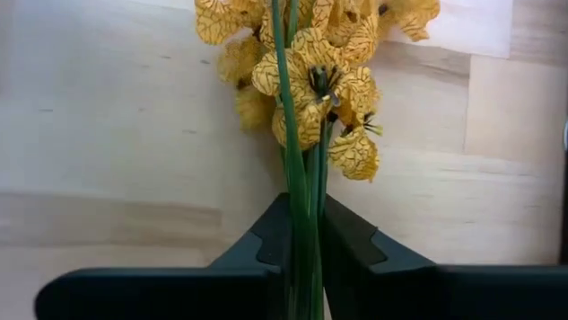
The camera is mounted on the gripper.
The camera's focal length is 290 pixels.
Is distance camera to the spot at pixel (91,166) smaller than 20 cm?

yes

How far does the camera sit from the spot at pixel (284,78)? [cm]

9 cm

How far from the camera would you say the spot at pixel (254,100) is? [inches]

4 in

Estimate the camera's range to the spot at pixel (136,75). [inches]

4 in

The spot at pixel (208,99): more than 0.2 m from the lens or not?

no

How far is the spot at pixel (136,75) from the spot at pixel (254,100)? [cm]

5 cm

